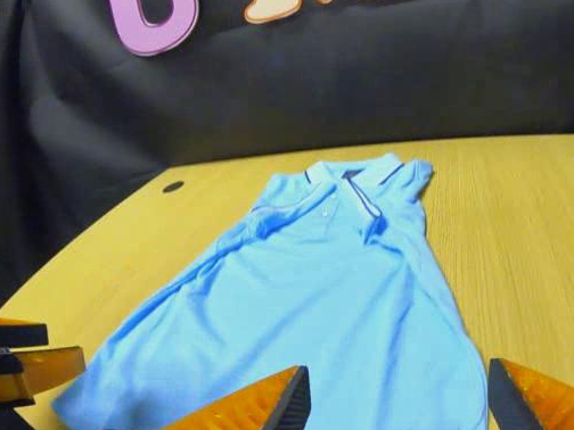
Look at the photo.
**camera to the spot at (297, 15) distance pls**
60.0 centimetres

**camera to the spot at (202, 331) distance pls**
37.1 centimetres

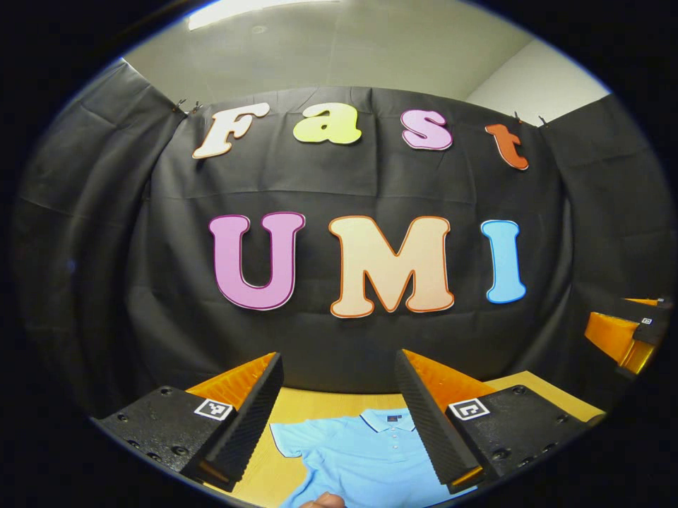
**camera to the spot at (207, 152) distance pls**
72.8 centimetres

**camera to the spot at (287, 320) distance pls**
58.4 centimetres

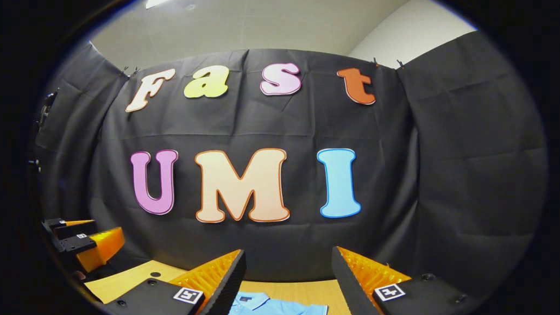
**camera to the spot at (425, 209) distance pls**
58.3 centimetres

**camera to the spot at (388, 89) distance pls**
83.4 centimetres

